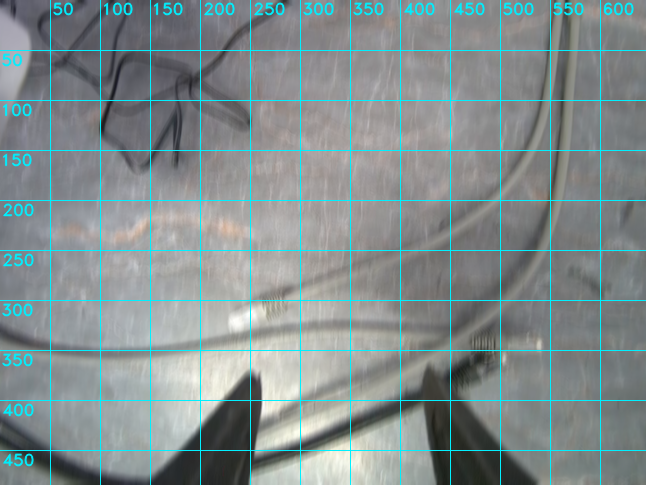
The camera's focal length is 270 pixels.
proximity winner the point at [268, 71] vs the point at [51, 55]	the point at [268, 71]
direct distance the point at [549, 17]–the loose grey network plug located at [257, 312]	31.4 centimetres
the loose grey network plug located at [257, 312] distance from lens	20.0 centimetres
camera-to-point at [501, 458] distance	5.9 centimetres
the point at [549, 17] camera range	20.0 centimetres
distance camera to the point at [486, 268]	18.7 centimetres
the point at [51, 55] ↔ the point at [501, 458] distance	42.5 centimetres
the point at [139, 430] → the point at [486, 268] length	27.6 centimetres
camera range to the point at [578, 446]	16.6 centimetres
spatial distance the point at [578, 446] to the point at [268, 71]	34.0 centimetres
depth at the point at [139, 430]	21.5 centimetres
